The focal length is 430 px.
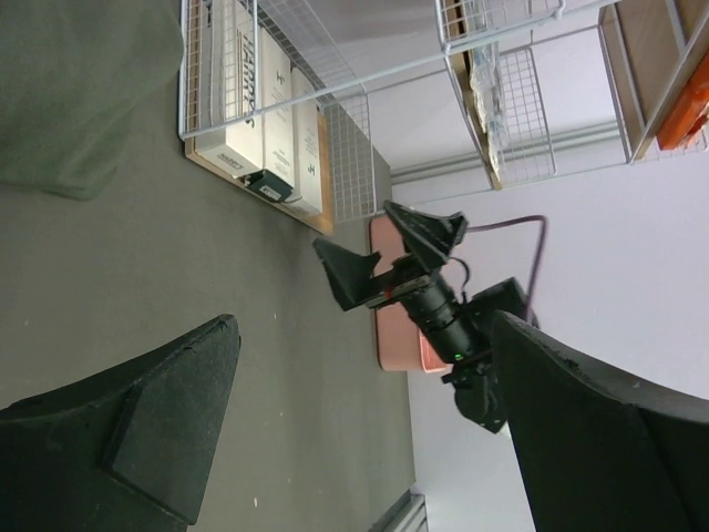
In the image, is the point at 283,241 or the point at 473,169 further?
the point at 473,169

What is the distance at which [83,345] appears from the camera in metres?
0.274

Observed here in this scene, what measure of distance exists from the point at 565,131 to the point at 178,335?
89.0cm

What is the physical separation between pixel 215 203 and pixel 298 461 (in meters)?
0.300

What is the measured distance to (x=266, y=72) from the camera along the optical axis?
1.480ft

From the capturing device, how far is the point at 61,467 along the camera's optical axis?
0.210 ft

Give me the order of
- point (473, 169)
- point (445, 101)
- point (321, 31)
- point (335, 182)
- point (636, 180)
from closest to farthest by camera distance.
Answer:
point (321, 31) < point (335, 182) < point (445, 101) < point (636, 180) < point (473, 169)

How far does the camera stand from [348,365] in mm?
654

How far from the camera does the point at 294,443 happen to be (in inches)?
19.10

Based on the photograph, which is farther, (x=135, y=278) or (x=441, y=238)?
(x=441, y=238)

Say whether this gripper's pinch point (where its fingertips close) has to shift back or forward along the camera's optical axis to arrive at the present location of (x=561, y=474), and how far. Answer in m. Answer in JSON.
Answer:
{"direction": "back", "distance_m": 0.055}

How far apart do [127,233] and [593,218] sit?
873 mm

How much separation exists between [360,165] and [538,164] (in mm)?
405

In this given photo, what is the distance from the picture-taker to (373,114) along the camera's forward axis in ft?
2.694

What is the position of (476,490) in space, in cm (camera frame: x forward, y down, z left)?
(88.2, 45.9, -24.0)

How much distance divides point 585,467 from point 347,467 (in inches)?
22.80

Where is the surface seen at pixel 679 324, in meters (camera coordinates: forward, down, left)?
(0.799, 0.107, -0.596)

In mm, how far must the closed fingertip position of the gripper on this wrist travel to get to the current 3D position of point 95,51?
181

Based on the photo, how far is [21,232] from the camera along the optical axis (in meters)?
0.248

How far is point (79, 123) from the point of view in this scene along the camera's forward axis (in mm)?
203

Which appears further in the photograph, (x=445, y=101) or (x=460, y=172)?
(x=460, y=172)

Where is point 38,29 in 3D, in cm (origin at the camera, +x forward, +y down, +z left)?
(17.6, -9.8, 13.2)

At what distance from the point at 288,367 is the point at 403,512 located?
492 millimetres

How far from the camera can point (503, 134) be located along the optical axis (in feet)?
1.518

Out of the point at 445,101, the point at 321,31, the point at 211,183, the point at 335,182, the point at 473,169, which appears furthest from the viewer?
the point at 473,169

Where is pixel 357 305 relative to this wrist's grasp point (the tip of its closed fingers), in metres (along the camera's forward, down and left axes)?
(0.317, 0.022, 0.004)

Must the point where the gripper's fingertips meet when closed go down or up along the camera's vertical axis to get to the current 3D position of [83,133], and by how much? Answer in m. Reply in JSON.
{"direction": "up", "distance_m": 0.084}
